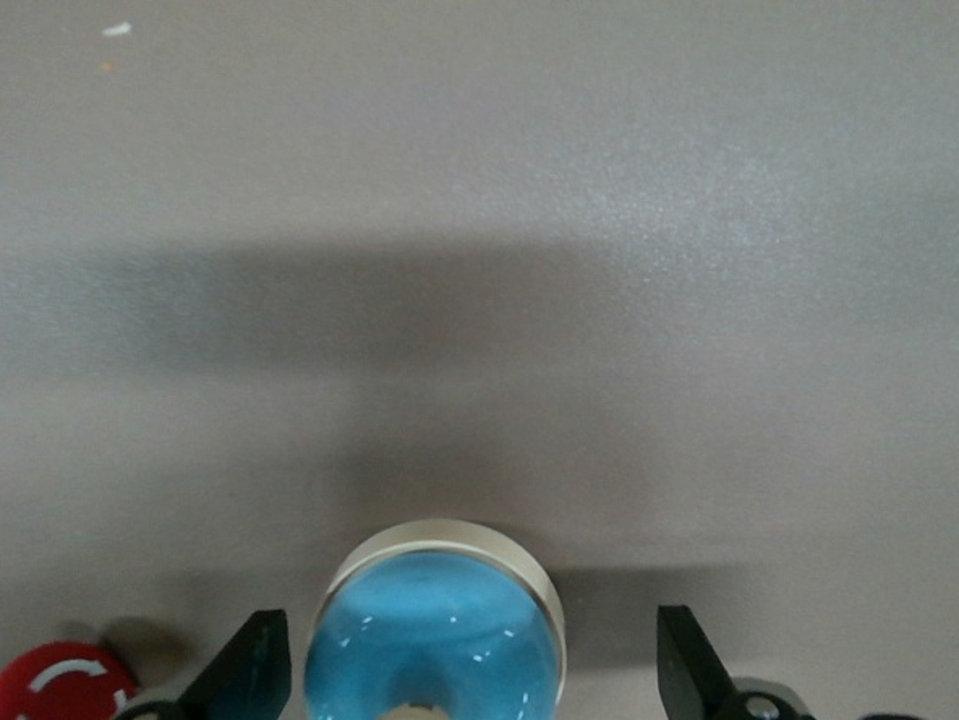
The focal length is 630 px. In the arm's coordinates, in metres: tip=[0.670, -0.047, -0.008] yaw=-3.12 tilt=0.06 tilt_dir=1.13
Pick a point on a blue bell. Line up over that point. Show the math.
Blue bell: at (433, 659)
Where the gripper would land: (472, 620)
Gap right in the picture: about -0.005 m
Gap up in the picture: about 0.011 m (measured in the arm's xy plane; from this camera angle, the point appears below the landing spot)
Picture right, in the arm's axes = (cos(yaw), sin(yaw)) = (cos(-3.12), sin(-3.12)) = (-1.000, -0.022)
Picture up, in the arm's axes = (-sin(yaw), cos(yaw)) = (0.022, -1.000)
Move = gap right * picture right + gap up * picture up = -0.005 * (-1.000, -0.022) + 0.011 * (0.022, -1.000) = (0.005, -0.011) m
New position = tip + move = (0.670, -0.047) + (0.005, -0.011) = (0.675, -0.058) m
Distance to move = sqrt(0.005^2 + (-0.011)^2) = 0.012 m
Lined up before the move (within 0.02 m)? 0.012 < 0.02, so yes
